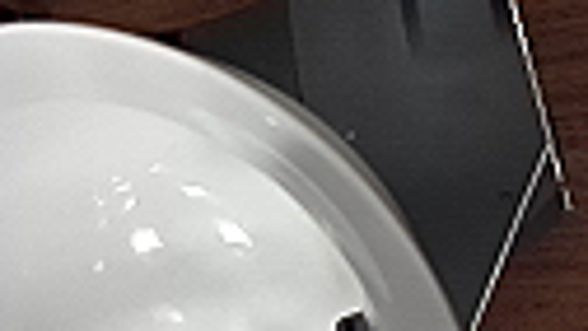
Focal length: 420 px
Which is further off, point (483, 67) or point (231, 198)?
1: point (483, 67)
2: point (231, 198)
1

I'm wondering how far point (193, 207) is from point (91, 207).
1: 22 mm
2: 11 mm
3: 41 mm
3

Pick the farther one: point (91, 207) or point (441, 207).
1: point (91, 207)
2: point (441, 207)
2

